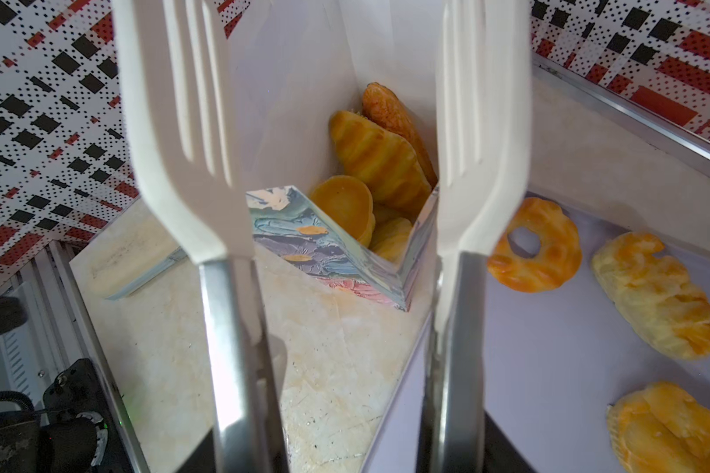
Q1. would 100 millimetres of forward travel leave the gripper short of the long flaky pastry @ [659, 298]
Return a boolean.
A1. true

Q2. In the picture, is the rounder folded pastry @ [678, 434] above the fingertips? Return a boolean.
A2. False.

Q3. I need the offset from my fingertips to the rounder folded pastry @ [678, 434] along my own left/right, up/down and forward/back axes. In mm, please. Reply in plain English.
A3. Relative to the jaws and in their own frame, the rounder folded pastry @ [678, 434] is 269 millimetres right, 167 millimetres down and 74 millimetres forward.

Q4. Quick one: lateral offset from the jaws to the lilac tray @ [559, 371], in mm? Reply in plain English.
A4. The sideways correction needed to align the end effector with the lilac tray @ [559, 371] is 218 millimetres right.

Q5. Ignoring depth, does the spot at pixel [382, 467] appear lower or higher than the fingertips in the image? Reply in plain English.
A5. In the image, the spot at pixel [382, 467] appears lower than the fingertips.

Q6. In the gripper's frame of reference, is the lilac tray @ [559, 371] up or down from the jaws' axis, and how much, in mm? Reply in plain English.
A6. The gripper's vertical error to the lilac tray @ [559, 371], expressed in its own frame, is 180 millimetres down.

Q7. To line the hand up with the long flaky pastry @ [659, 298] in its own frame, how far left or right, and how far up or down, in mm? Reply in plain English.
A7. In the tool frame, pointing the fingers straight at the long flaky pastry @ [659, 298] calls for a shift of 288 millimetres right and 96 millimetres down.

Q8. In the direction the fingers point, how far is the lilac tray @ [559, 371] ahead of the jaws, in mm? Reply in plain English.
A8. The forward distance from the fingertips along the gripper's axis to the lilac tray @ [559, 371] is 139 millimetres.

